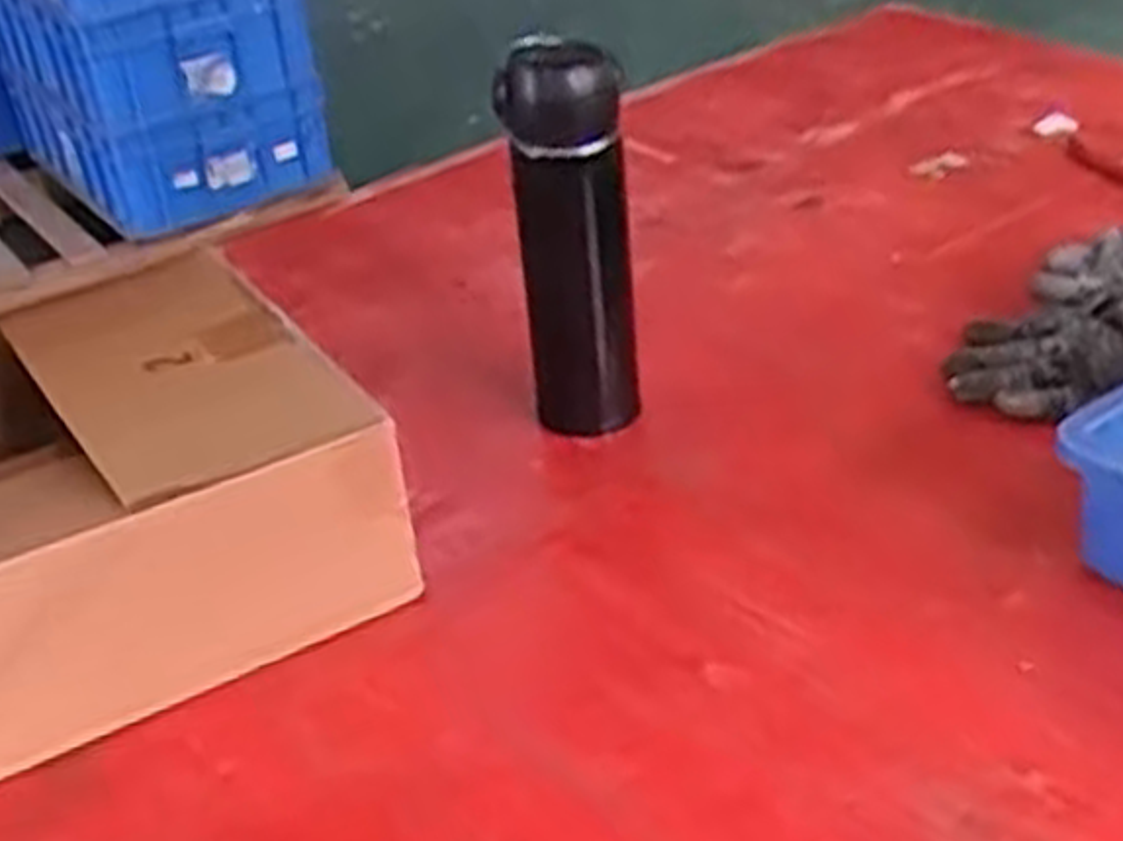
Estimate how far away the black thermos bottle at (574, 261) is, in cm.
82.9
